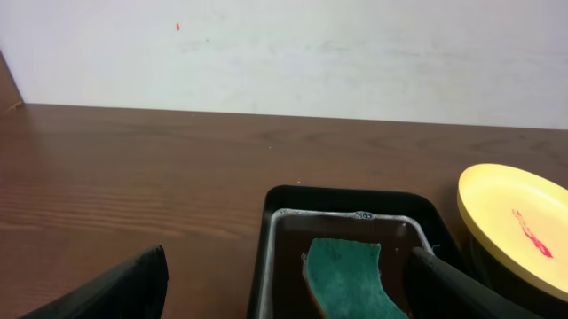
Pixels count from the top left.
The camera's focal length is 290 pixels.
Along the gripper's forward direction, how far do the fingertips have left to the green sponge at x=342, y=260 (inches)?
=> Approx. 4.9 inches.
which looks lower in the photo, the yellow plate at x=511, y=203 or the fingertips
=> In the photo, the fingertips appear lower than the yellow plate at x=511, y=203.
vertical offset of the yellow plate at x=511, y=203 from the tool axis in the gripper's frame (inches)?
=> The up/down offset of the yellow plate at x=511, y=203 from the tool axis, in the gripper's own frame, is 5.0 inches down.
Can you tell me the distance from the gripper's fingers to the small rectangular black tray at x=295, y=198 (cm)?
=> About 24.3 centimeters.
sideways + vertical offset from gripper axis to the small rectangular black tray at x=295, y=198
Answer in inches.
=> The gripper should go 0.4 inches right and 4.6 inches down.
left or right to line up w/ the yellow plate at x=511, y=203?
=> My answer: right.
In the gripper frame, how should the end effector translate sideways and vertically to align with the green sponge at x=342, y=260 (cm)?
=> The sideways and vertical offset from the gripper's axis to the green sponge at x=342, y=260 is 5.1 centimeters right and 12.5 centimeters down.
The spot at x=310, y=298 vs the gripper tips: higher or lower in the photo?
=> The spot at x=310, y=298 is lower in the photo.
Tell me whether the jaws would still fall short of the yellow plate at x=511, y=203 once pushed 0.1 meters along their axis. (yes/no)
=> yes
